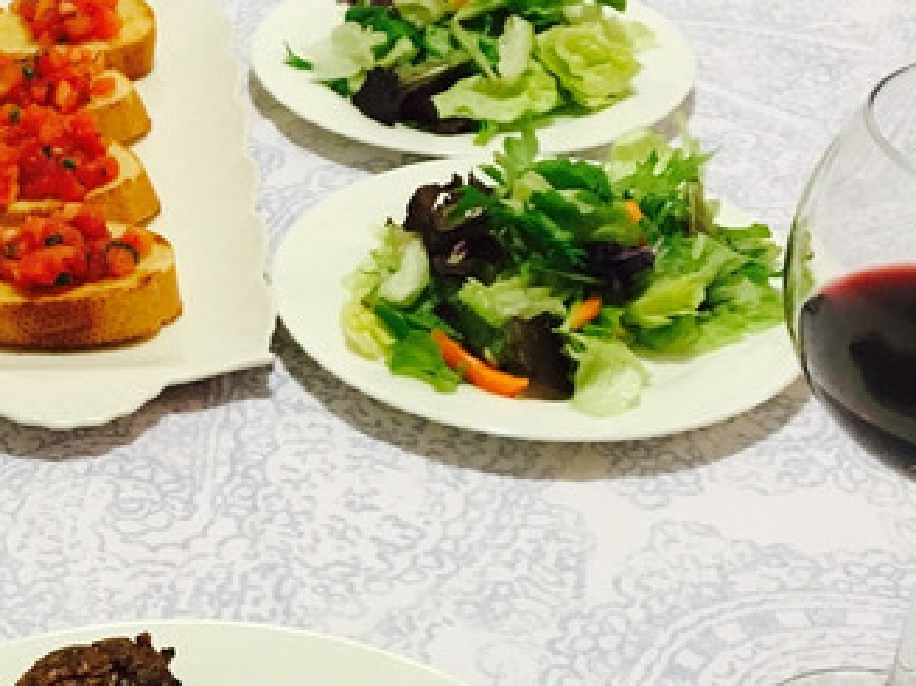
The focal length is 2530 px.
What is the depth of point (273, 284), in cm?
93.7
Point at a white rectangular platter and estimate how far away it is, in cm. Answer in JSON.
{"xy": [189, 219], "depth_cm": 100.0}
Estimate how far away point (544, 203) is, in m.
0.92
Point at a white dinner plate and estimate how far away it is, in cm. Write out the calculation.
Pixel: (469, 407)
Edges: (273, 267), (766, 401)
Size in the image = √((766 - 273)² + (401 - 267)²) = 511 px
Physical size ≈ 18.1 cm
Depth = focal length × physical size / size in the image = 2530 × 18.1 / 511 = 89.6 cm
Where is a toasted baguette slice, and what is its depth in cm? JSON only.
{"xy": [60, 303], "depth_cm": 90.6}
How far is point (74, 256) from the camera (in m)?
0.90
